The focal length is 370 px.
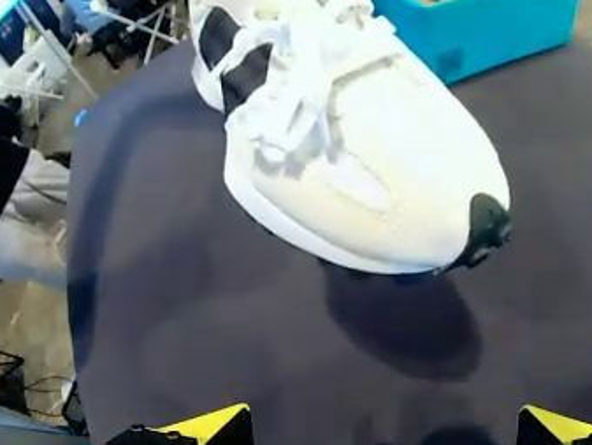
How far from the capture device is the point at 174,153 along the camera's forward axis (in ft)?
1.940

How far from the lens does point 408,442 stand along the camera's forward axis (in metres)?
0.279

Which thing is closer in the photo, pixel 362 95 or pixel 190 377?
pixel 362 95

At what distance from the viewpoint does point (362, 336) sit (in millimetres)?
344

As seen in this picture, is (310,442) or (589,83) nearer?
(310,442)

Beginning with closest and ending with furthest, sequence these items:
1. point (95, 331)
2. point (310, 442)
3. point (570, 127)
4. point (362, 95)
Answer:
point (362, 95) → point (310, 442) → point (570, 127) → point (95, 331)

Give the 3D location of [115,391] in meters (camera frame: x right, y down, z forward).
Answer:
(-0.257, 0.207, 0.419)

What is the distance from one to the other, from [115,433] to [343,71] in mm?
487

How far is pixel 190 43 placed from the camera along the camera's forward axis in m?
0.815

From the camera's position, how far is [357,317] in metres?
0.355

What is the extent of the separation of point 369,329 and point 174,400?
24.3cm

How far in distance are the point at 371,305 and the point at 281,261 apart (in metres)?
0.116

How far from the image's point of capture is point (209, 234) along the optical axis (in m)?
0.475

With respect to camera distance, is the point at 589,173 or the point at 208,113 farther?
the point at 208,113

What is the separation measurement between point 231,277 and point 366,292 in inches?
6.43

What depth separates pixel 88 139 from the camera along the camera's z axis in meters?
0.768

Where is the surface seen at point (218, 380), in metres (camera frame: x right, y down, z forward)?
(-0.092, 0.167, 0.374)

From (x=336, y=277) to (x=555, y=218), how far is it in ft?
0.823

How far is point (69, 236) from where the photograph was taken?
61.3cm

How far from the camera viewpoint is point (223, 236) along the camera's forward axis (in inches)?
18.31

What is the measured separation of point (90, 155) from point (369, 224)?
2.560 feet

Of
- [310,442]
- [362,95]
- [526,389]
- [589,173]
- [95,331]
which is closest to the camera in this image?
[362,95]

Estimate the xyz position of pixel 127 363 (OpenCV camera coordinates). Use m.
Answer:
(-0.233, 0.171, 0.431)
